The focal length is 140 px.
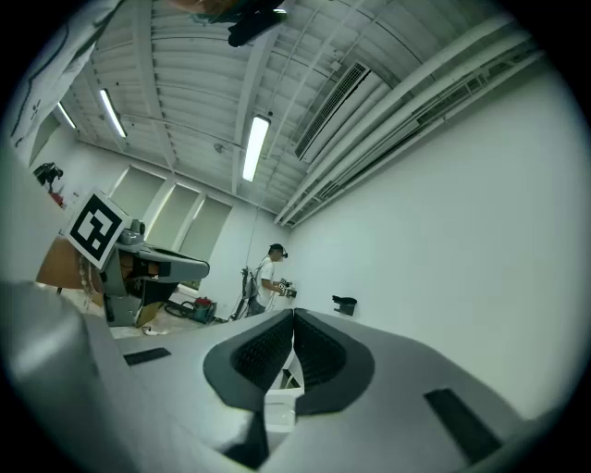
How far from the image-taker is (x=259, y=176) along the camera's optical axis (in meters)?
2.664

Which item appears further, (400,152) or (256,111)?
(256,111)

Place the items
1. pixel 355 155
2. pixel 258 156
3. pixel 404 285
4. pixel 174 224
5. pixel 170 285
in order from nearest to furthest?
pixel 170 285
pixel 404 285
pixel 355 155
pixel 258 156
pixel 174 224

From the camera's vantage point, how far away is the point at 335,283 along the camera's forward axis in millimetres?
1399

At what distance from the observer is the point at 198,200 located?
2.947 meters

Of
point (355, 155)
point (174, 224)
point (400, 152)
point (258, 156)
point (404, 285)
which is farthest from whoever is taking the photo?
point (174, 224)

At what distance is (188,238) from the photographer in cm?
264.7

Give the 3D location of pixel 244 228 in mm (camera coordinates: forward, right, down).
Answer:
(3261, -1236, -203)

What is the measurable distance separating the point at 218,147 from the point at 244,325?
240.2cm

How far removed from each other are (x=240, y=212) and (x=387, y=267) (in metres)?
3.288

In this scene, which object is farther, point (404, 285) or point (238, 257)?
point (238, 257)

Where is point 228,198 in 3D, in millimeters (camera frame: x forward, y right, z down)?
(3304, -1707, -976)

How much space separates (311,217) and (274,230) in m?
1.144

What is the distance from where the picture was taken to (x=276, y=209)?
350.5 cm

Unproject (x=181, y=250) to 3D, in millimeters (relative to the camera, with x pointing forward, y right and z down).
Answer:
(2515, -2468, 299)

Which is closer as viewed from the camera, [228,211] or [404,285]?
[404,285]

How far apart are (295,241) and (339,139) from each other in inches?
88.10

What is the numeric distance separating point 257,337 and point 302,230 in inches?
115.94

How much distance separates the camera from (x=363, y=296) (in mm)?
1016

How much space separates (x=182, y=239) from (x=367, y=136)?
12.145 feet

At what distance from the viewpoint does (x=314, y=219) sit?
2.686m

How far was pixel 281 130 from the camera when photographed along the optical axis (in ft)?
5.535

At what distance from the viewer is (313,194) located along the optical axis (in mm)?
2237
